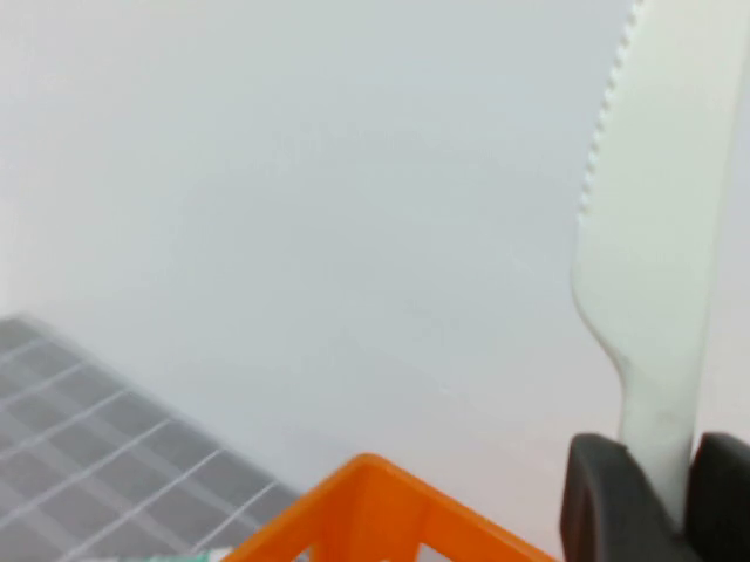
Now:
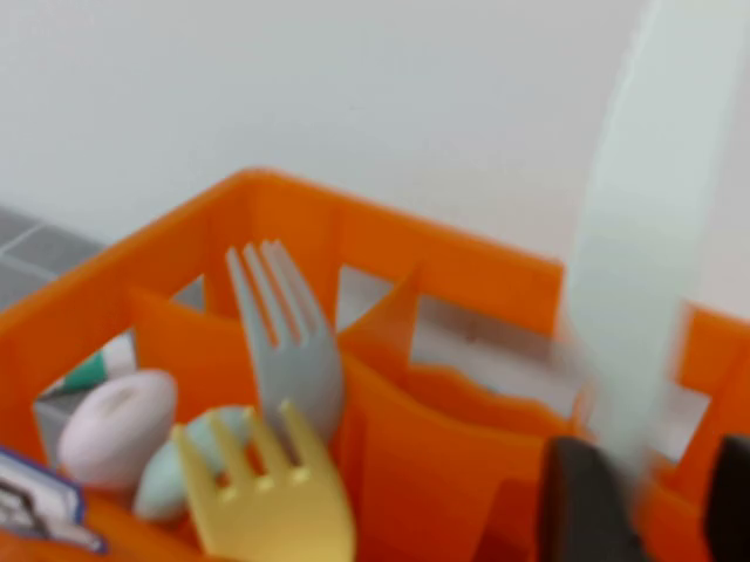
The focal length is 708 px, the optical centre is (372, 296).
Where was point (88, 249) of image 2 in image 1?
[209, 452]
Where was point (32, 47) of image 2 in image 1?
[199, 285]
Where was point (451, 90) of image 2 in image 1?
[528, 390]
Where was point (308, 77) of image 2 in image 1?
[414, 355]
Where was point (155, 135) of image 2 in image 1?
[281, 367]
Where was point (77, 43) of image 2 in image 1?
[236, 291]
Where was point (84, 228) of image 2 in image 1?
[208, 430]
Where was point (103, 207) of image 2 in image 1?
[224, 411]
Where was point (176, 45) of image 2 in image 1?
[314, 309]
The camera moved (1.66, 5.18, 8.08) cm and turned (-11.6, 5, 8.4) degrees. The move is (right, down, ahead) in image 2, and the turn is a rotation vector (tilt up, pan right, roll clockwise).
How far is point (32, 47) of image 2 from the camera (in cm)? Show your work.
Match in image 1: (199, 285)
Lens distortion: small
With the camera's turn undone = (199, 285) rotated by (11.6, -5, -8.4) degrees = (117, 169)
Shift in y = 169 - 47 = 122 px
Pixels from centre = 169 - 296 = -127 px
Depth = (focal length * move down - pixels from centre * move ahead) / shift = (708 * 5.18 - (-127) * 8.08) / 122 = (3667.44 - (-1026.16)) / 122 = 4693.6 / 122 = 38.5 cm
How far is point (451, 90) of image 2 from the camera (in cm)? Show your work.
Match in image 1: (528, 390)
Lens distortion: small
With the camera's turn undone = (528, 390) rotated by (11.6, -5, -8.4) degrees = (465, 227)
Shift in y = 227 - 90 = 137 px
Pixels from centre = 227 - 296 = -69 px
Depth = (focal length * move down - pixels from centre * move ahead) / shift = (708 * 5.18 - (-69) * 8.08) / 137 = (3667.44 - (-557.52)) / 137 = 4224.96 / 137 = 30.8 cm
